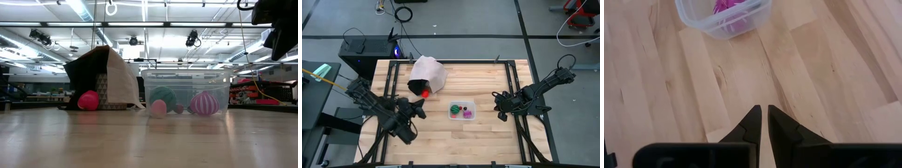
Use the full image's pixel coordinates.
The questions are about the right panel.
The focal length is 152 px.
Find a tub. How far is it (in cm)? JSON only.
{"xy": [722, 16], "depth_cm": 17.2}
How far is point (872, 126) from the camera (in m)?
0.21
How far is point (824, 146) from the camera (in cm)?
4.2
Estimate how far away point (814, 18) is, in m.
0.24
